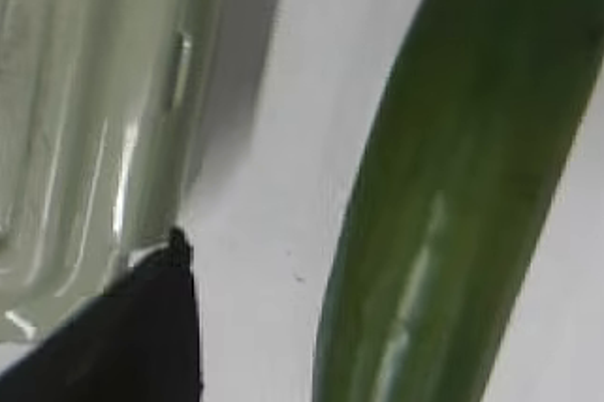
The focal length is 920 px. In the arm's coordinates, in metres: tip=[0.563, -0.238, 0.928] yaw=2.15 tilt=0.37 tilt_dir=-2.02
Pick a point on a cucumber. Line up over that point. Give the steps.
Cucumber: pixel (482, 166)
Going straight down, the gripper lands at: (505, 171)
Error right in the picture ≈ -0.005 m
Error up in the picture ≈ 0.002 m
Picture right, in the arm's axes = (cos(yaw), sin(yaw)) = (cos(2.15), sin(2.15)) = (-0.547, 0.837)
Picture up, in the arm's axes = (-sin(yaw), cos(yaw)) = (-0.837, -0.547)
Move = error right × picture right + error up × picture up = -0.005 × (-0.547, 0.837) + 0.002 × (-0.837, -0.547) = (0.001, -0.005) m
Goal = tip + move = (0.563, -0.238) + (0.001, -0.005) = (0.564, -0.243) m
Distance to move = √(0.001² + (-0.005)²) = 0.005 m
Lined up before the move (within 0.02 m)? 0.005 < 0.02, so yes
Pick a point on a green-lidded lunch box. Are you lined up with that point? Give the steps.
Green-lidded lunch box: pixel (14, 15)
Going straight down, the gripper lands at: (505, 171)
Error right in the picture ≈ -0.115 m
Error up in the picture ≈ 0.038 m
Picture right, in the arm's axes = (cos(yaw), sin(yaw)) = (cos(2.15), sin(2.15)) = (-0.547, 0.837)
Picture up, in the arm's axes = (-sin(yaw), cos(yaw)) = (-0.837, -0.547)
Move = error right × picture right + error up × picture up = -0.115 × (-0.547, 0.837) + 0.038 × (-0.837, -0.547) = (0.031, -0.117) m
Goal = tip + move = (0.563, -0.238) + (0.031, -0.117) = (0.594, -0.355) m
Distance to move = √(0.031² + (-0.117)²) = 0.121 m
Lined up (within 0.02 m)? 0.121 ≥ 0.02, so no
